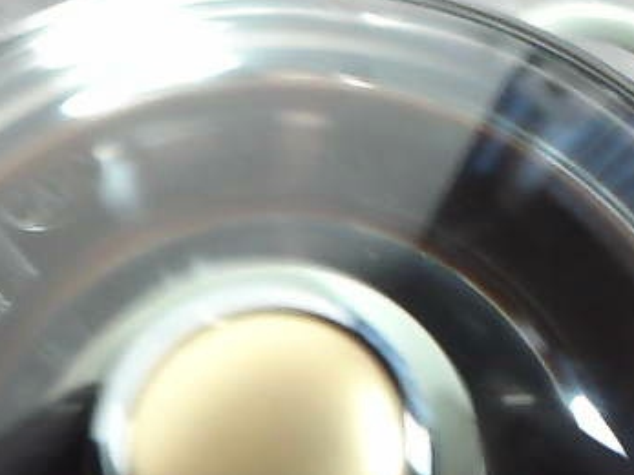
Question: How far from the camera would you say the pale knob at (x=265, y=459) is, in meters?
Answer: 0.113

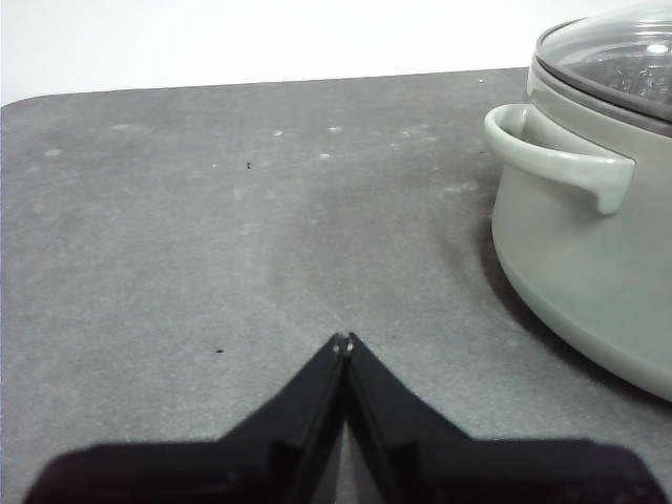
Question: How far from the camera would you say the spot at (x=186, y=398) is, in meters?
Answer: 0.247

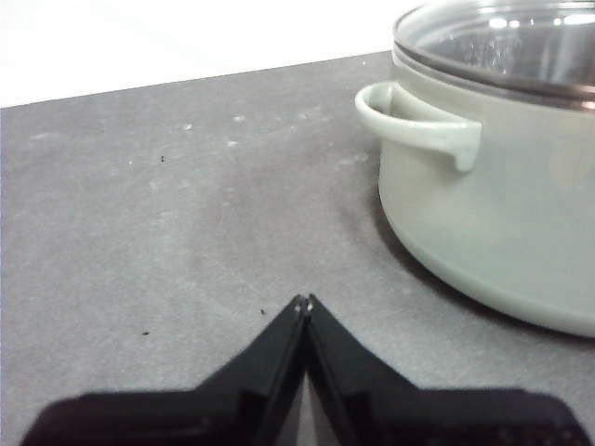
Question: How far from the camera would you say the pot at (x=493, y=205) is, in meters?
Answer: 0.204

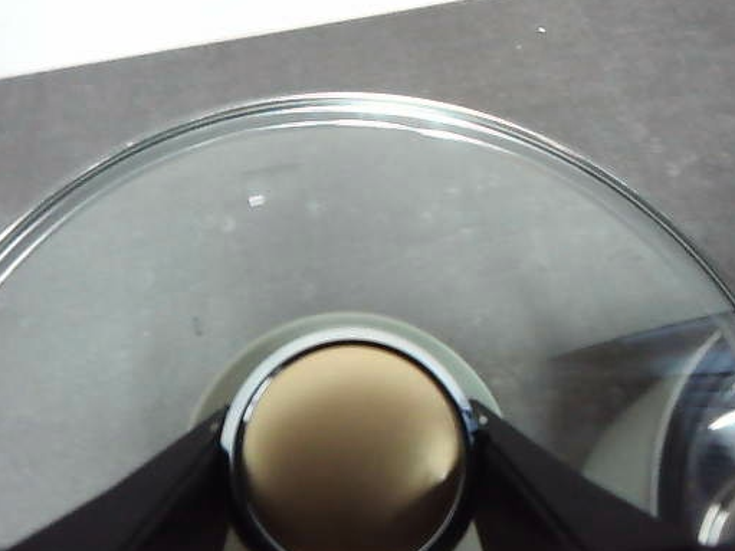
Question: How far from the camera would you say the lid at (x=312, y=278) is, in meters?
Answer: 0.477

